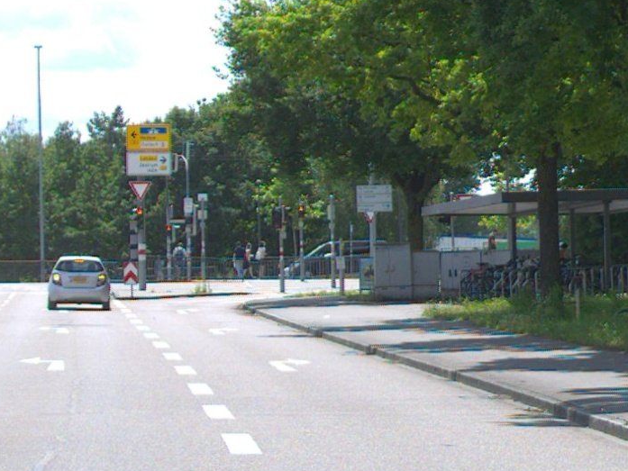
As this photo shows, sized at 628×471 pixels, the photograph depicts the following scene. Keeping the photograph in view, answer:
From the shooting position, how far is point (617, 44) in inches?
1827

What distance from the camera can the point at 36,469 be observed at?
22.1 meters

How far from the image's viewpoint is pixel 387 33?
217 ft

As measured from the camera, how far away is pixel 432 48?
214 ft
